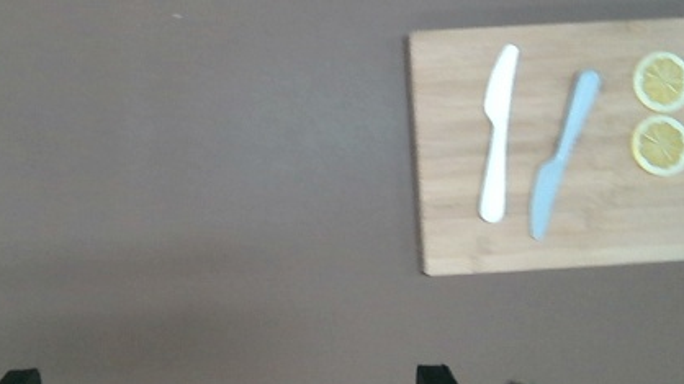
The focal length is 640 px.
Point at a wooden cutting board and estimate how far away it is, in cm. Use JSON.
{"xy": [617, 213], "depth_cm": 61.6}
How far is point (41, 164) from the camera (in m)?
0.620
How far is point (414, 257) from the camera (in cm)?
62.1
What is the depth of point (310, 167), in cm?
62.3
